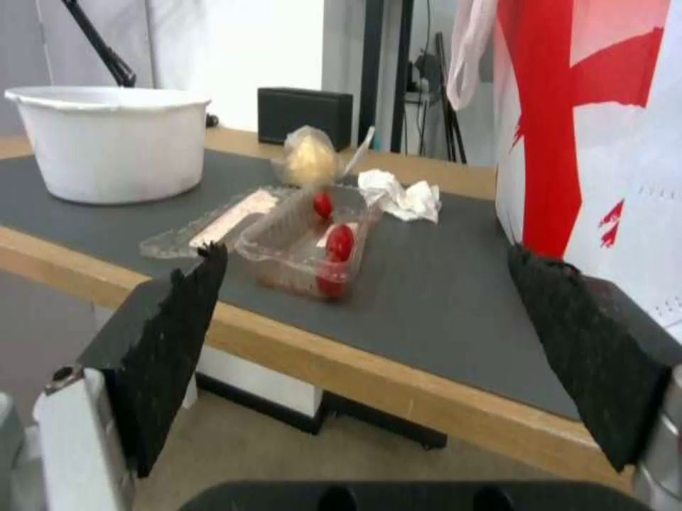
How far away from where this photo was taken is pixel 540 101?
255 millimetres

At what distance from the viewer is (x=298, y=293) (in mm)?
294

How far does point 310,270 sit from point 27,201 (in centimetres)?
38.5

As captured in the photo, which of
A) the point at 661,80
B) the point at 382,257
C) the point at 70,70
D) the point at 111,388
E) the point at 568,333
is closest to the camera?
the point at 111,388

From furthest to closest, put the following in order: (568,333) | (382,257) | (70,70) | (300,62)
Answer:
(70,70), (300,62), (382,257), (568,333)

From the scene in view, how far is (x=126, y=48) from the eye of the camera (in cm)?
100.7

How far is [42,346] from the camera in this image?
3.709ft

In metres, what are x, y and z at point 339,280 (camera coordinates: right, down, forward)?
(-0.001, 0.015, 0.269)

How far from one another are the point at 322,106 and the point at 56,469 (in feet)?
2.505

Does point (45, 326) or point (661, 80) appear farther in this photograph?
point (45, 326)

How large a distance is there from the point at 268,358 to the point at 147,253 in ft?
0.499

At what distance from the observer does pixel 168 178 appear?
1.433 ft

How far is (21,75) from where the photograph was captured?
104.3cm

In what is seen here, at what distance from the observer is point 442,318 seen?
28.4 centimetres

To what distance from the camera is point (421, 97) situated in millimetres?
1942

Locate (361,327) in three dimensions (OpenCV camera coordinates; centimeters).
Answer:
(1.6, 4.2, 26.6)

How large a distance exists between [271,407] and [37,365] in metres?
0.758

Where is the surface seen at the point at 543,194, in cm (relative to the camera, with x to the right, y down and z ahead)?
(15.4, -3.5, 25.9)

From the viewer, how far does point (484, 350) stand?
0.255 m

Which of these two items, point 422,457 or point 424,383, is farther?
point 422,457

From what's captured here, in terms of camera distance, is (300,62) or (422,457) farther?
(422,457)

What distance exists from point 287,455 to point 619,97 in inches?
44.11

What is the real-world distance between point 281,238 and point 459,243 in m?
0.208
